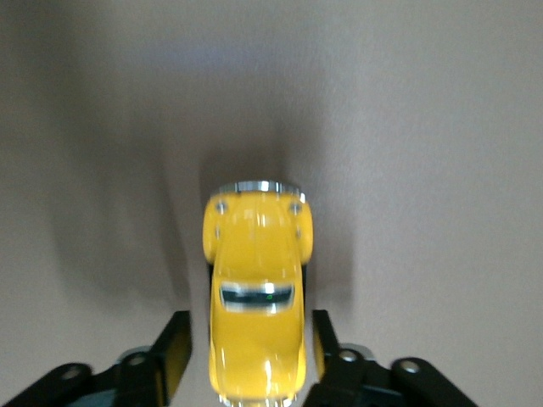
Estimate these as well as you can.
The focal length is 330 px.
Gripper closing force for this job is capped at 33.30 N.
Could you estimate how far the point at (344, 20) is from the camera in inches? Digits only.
5.3

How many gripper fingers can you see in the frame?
There are two gripper fingers in view.

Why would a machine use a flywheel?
A flywheel stores rotational energy and smooths out changes in speed.

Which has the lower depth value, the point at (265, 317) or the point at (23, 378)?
point at (265, 317)

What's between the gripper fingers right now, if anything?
a yellow toy car

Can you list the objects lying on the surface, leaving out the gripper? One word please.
car

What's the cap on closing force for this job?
33.30 N

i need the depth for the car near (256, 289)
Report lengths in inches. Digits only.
4.9

